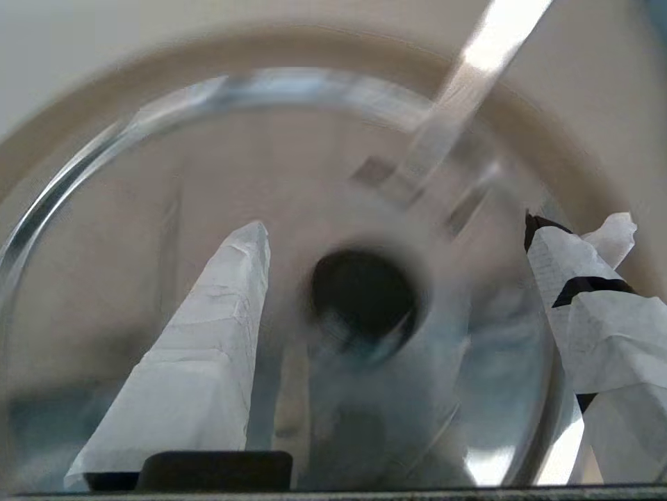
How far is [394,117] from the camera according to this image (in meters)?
0.215

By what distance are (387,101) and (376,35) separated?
0.136 feet

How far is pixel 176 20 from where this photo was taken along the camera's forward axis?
0.242 metres

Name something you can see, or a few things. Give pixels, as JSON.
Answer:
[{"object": "black knob", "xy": [362, 298]}, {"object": "lid", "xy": [126, 243]}]

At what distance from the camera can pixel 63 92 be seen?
22.4 cm

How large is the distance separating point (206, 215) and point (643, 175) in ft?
0.675

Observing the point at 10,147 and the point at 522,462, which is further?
the point at 10,147

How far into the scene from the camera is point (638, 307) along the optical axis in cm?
8.1

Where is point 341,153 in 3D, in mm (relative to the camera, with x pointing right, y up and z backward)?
(4, 46, -214)

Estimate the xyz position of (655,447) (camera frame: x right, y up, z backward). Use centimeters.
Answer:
(4.8, -2.9, -6.3)

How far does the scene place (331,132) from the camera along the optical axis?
216 mm

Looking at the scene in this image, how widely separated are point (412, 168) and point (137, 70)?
0.143 metres

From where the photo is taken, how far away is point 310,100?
0.219 m

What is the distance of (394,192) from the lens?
0.681 ft

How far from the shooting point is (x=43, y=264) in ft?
0.637

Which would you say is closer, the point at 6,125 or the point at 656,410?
the point at 656,410

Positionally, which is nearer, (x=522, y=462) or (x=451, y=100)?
(x=522, y=462)

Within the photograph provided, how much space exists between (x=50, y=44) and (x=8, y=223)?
3.98 inches
